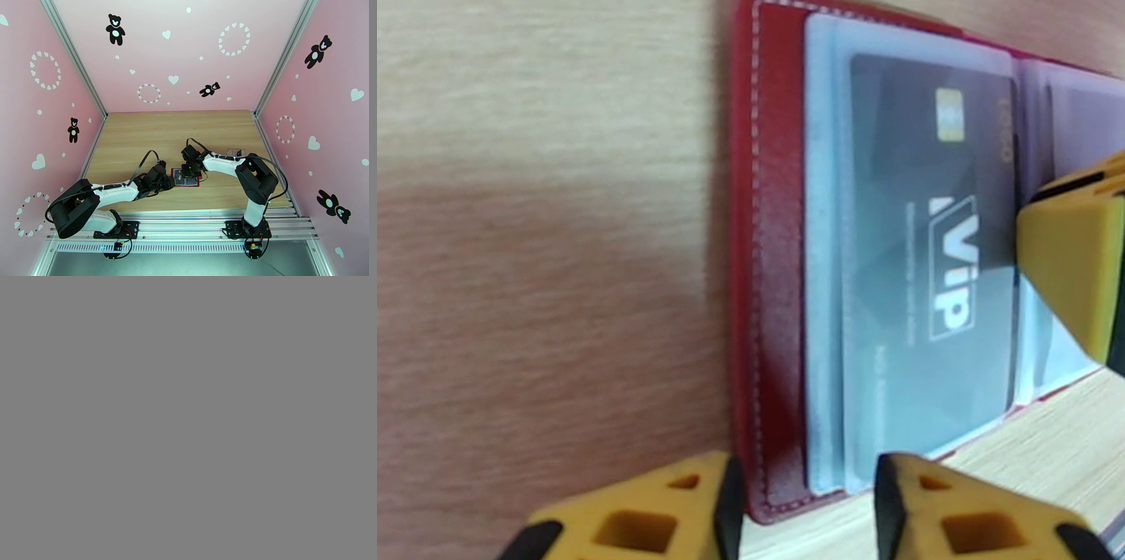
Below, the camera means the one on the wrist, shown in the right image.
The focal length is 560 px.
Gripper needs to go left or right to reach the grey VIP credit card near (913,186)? right
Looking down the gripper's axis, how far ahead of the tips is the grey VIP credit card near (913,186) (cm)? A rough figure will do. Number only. 4
